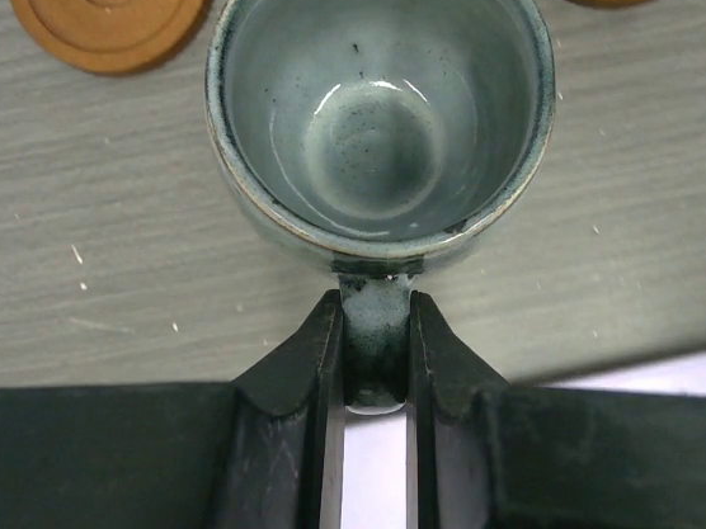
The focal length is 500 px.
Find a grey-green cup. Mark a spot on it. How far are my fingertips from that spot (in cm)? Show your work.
Where the fingertips would meet: pixel (372, 303), depth ≈ 14.9 cm
Grey-green cup: pixel (381, 74), depth ≈ 15.0 cm
Ahead = object depth − fingertip depth = 15.0 − 14.9 = 0.1 cm
Right of the fingertips ≈ 0.3 cm
Down from the fingertips ≈ -6.9 cm
Distance = √(ahead² + right² + down²) = √(0.1² + 0.3² + (-6.9)²) = 6.9 cm
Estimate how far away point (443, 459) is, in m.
0.071
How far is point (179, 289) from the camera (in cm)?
26.4
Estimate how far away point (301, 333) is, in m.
0.108
